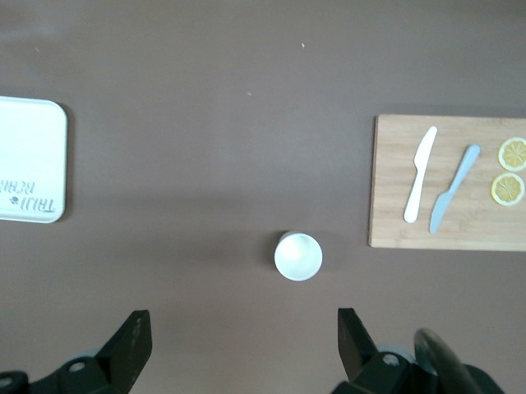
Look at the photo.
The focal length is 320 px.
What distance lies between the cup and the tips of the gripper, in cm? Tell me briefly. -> Around 42.0 centimetres to the cup.
